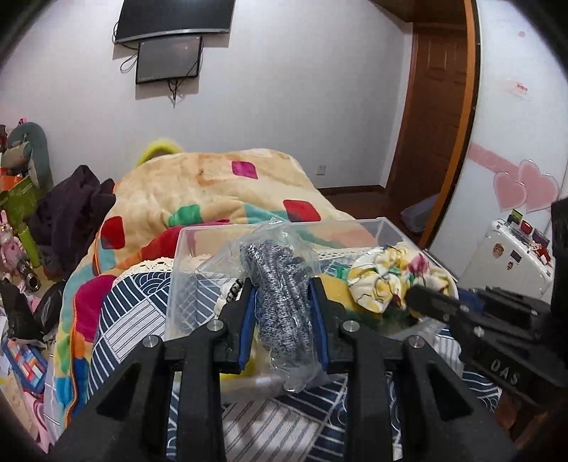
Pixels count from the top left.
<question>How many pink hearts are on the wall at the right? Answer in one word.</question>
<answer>Two</answer>
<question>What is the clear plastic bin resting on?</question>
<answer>A dark blue and white patterned cloth</answer>
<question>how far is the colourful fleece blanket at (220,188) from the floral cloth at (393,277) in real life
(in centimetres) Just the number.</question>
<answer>52.7</answer>
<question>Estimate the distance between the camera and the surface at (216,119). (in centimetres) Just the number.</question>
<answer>123.5</answer>
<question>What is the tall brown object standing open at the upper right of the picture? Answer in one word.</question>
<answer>Door</answer>
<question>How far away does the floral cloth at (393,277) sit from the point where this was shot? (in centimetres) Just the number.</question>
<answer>13.4</answer>
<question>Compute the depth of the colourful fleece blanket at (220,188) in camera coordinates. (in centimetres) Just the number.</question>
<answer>57.3</answer>
